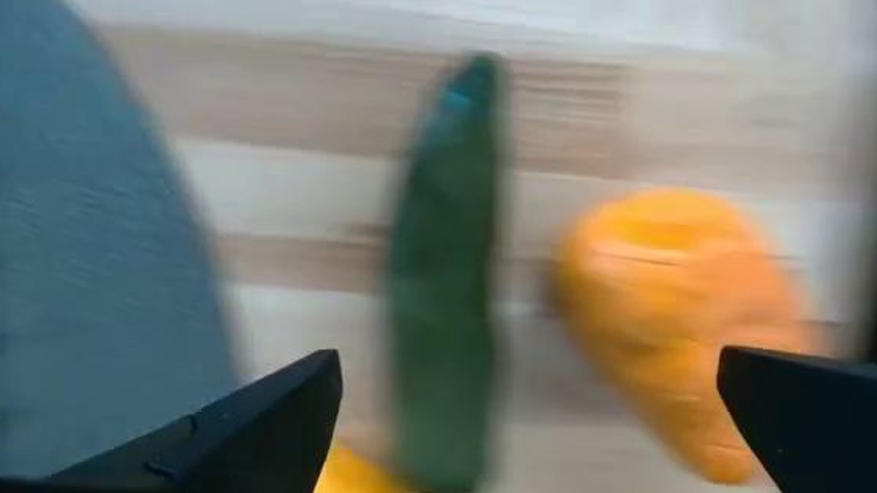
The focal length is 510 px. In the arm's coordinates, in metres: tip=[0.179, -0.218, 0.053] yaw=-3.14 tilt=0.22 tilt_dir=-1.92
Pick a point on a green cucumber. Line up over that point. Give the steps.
Green cucumber: pixel (443, 267)
Spot straight below the gripper: (501, 307)
Gap right in the picture ≈ -0.019 m
Gap up in the picture ≈ 0.017 m
Picture right, in the arm's axes = (cos(yaw), sin(yaw)) = (cos(-3.14), sin(-3.14)) = (-1.000, -0.002)
Picture up, in the arm's axes = (-sin(yaw), cos(yaw)) = (0.002, -1.000)
Move = gap right · picture right + gap up · picture up = -0.019 · (-1.000, -0.002) + 0.017 · (0.002, -1.000) = (0.019, -0.017) m
New position = tip + move = (0.179, -0.218) + (0.019, -0.017) = (0.198, -0.235) m
Length of the move = √(0.019² + (-0.017)²) = 0.025 m
Lined up to begin with (within 0.02 m)? 0.025 ≥ 0.02, so no
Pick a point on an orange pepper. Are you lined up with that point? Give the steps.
Orange pepper: pixel (679, 326)
Spot straight below the gripper: (501, 307)
Gap right in the picture ≈ 0.040 m
Gap up in the picture ≈ 0.004 m
Picture right, in the arm's axes = (cos(yaw), sin(yaw)) = (cos(-3.14), sin(-3.14)) = (-1.000, -0.002)
Picture up, in the arm's axes = (-sin(yaw), cos(yaw)) = (0.002, -1.000)
Move = gap right · picture right + gap up · picture up = 0.040 · (-1.000, -0.002) + 0.004 · (0.002, -1.000) = (-0.040, -0.004) m
New position = tip + move = (0.179, -0.218) + (-0.040, -0.004) = (0.139, -0.222) m
Length of the move = √((-0.040)² + (-0.004)²) = 0.040 m
Lined up (within 0.02 m)? 0.040 ≥ 0.02, so no
